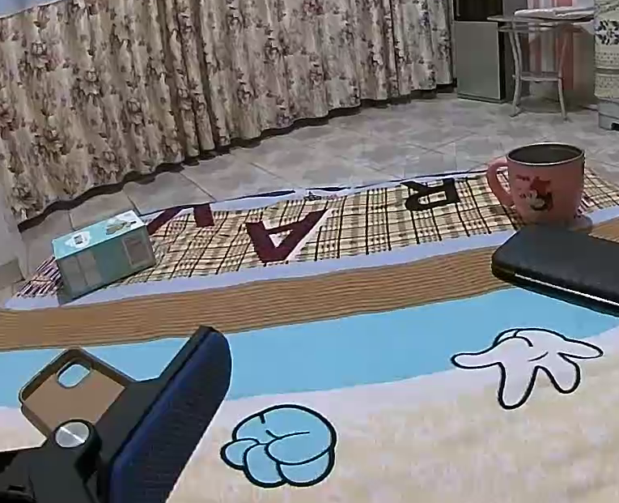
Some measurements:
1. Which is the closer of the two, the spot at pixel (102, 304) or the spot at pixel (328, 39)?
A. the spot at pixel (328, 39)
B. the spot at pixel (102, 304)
B. the spot at pixel (102, 304)
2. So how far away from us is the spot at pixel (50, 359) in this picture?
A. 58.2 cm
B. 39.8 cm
B. 39.8 cm
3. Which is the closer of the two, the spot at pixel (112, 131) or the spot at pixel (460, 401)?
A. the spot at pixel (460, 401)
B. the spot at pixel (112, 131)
A. the spot at pixel (460, 401)
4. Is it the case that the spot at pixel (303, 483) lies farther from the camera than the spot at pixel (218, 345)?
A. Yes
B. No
A. Yes
